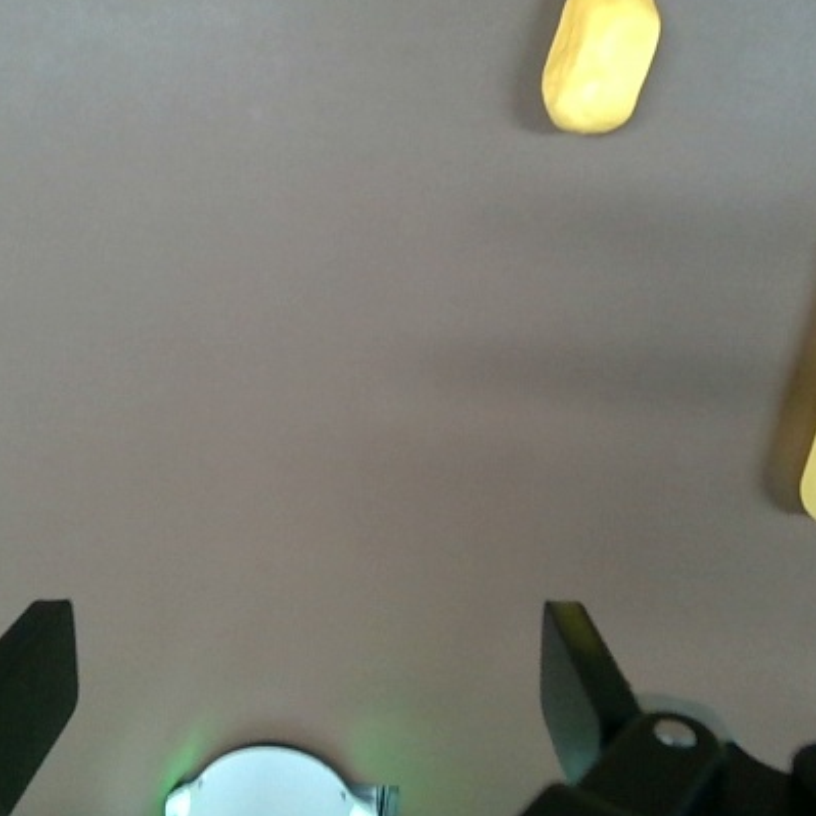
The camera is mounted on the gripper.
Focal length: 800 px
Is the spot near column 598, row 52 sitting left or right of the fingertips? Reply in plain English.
To bring the tool in line with the spot near column 598, row 52, nudge it right.
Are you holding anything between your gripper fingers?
No, nothing
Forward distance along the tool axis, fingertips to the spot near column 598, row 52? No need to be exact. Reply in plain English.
Along the gripper's pointing direction, the spot near column 598, row 52 lies ahead of the fingertips by 12 in.
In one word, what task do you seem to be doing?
Picking
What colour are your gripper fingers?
Black
